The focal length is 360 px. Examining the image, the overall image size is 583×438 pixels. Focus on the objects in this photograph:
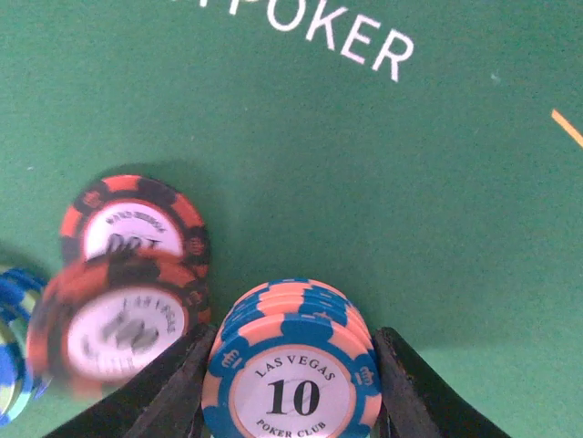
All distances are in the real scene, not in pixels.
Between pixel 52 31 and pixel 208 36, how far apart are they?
0.041 meters

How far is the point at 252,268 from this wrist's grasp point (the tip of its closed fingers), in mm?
23

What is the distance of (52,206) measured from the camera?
98mm

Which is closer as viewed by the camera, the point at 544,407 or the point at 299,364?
the point at 299,364

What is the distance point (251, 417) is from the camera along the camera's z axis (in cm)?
7.6

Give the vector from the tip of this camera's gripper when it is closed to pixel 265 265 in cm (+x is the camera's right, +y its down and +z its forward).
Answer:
(-0.8, -2.1, 0.3)

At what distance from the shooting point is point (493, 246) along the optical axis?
0.313 ft

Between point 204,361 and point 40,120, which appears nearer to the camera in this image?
point 204,361

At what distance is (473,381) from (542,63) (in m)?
0.087

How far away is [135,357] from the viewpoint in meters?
0.093

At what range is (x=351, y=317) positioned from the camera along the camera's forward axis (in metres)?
0.082

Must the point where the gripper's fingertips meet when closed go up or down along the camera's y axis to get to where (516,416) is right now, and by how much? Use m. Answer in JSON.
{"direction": "down", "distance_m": 0.024}

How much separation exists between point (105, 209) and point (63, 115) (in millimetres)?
28

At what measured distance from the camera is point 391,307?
0.326 feet

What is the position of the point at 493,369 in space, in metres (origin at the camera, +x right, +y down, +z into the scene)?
(0.058, 0.043, 0.101)

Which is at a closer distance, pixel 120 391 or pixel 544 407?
pixel 120 391

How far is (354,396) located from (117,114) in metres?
0.091

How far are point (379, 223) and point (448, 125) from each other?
0.100ft

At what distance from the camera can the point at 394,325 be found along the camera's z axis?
10.0 cm

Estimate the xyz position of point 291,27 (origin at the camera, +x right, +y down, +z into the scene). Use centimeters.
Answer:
(0.0, -4.8, 8.9)

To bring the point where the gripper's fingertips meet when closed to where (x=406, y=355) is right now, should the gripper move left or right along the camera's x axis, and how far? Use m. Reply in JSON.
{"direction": "right", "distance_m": 0.021}

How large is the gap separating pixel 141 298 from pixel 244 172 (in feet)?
0.137

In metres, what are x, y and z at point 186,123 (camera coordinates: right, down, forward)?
(-0.028, -0.025, 0.093)

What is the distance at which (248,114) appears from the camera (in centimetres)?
9.2

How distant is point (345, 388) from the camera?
75 mm
